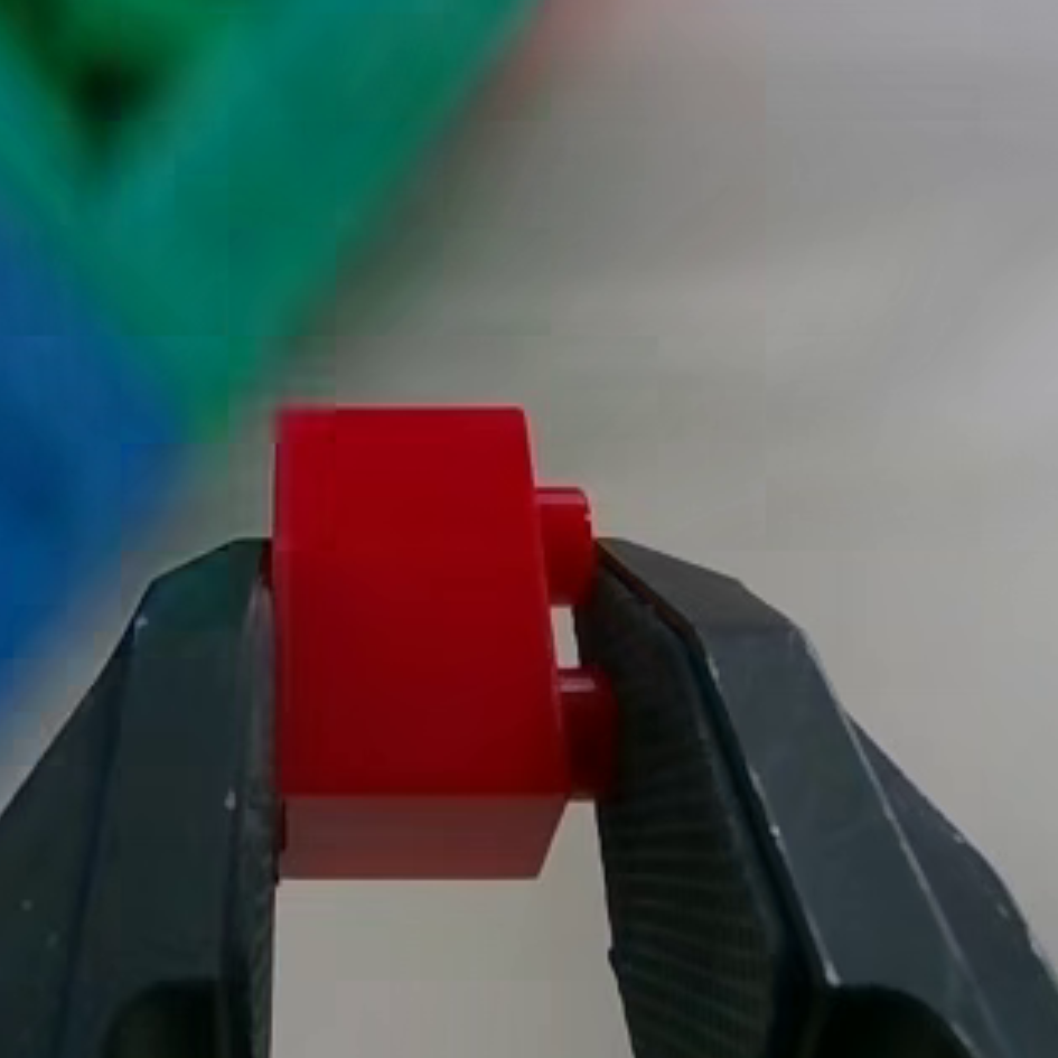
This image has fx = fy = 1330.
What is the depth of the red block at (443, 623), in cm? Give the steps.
True size ≈ 3.4 cm
Edge pixels: (443, 408), (443, 878)
Size in the image = 878 - 408 = 470 px
Distance from the camera = focal length × true size / size in the image = 1330 × 3.4 / 470 = 9.6 cm
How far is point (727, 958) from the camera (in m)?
0.065
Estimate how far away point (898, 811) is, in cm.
6.5
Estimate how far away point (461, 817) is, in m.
0.087
